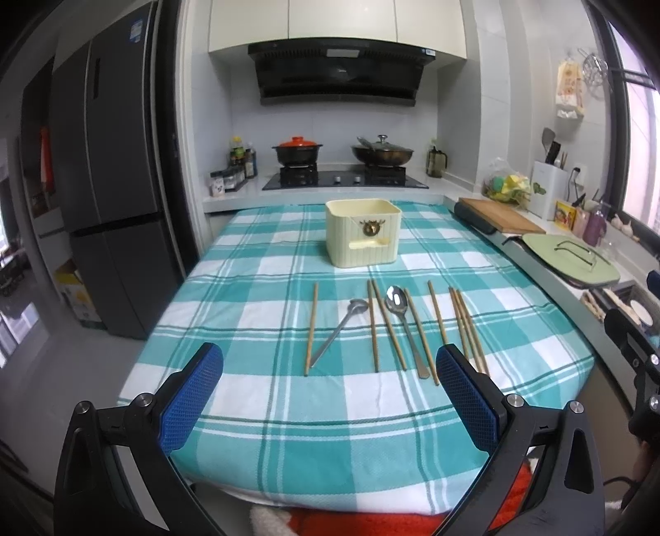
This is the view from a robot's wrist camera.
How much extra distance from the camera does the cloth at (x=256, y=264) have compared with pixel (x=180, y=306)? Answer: 5.5 inches
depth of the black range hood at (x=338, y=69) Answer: 39.0 inches
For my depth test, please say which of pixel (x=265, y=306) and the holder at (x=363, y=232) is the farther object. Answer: The holder at (x=363, y=232)
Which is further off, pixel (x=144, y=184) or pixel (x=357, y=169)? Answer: Pixel (x=357, y=169)
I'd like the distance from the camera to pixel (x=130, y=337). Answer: 49.5 inches
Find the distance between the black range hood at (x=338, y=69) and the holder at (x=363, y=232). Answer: 41.4 inches
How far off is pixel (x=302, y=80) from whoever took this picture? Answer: 40.7 inches
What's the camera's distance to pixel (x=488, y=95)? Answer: 31.1 inches
